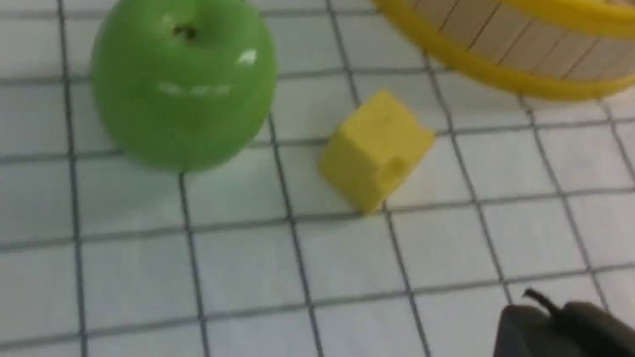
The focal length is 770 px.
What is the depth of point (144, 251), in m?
0.33
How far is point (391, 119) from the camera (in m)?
0.34
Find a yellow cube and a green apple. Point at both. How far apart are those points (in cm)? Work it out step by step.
Yellow cube: at (378, 144), depth ≈ 33.7 cm
Green apple: at (185, 68), depth ≈ 29.7 cm
Difference in the image plane ≈ 8.6 cm
Depth difference = 33.7 - 29.7 = 4.0 cm
Total distance = √(difference in the image plane² + depth difference²) = √(8.6² + 4.0²) = 9.5 cm
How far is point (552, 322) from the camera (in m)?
0.11
